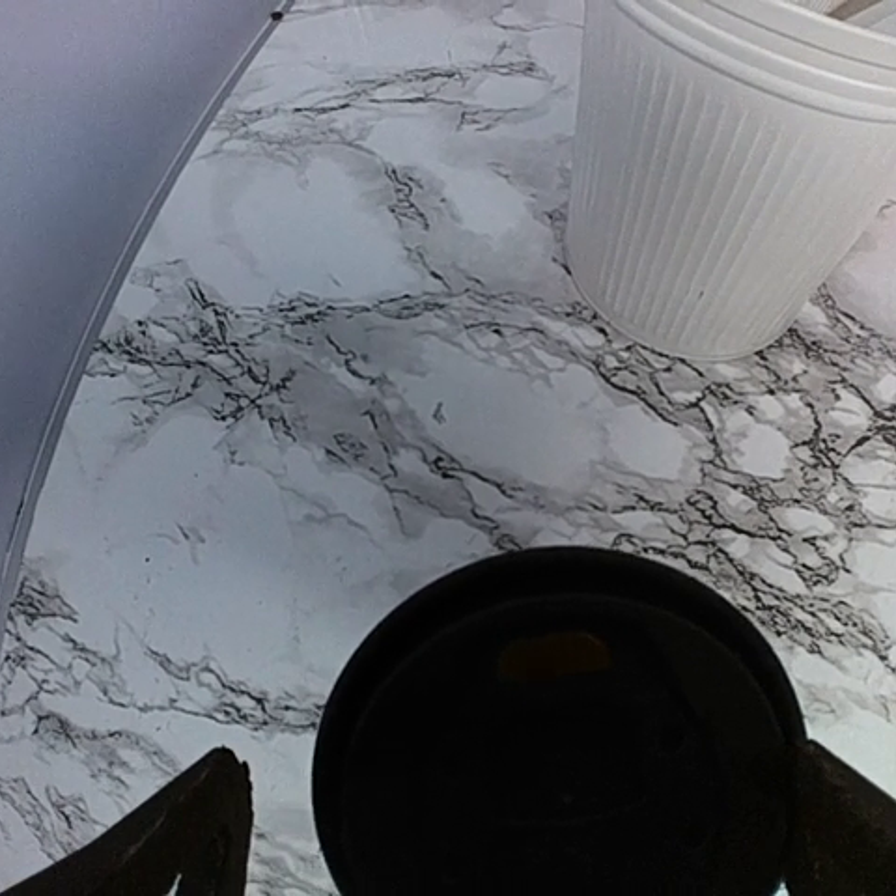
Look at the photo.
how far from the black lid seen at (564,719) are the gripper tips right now That's about 0.6in.
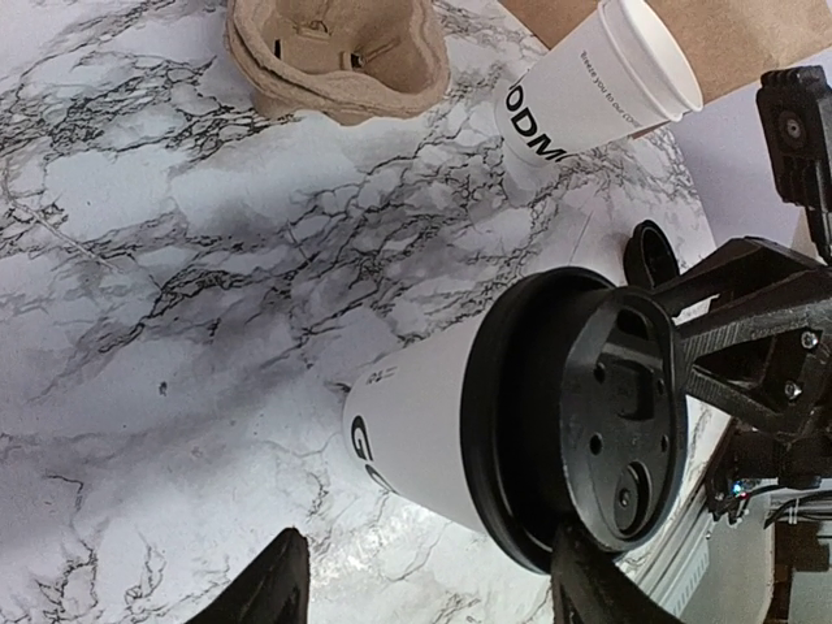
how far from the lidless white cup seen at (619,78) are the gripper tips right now That's about 9.5in.
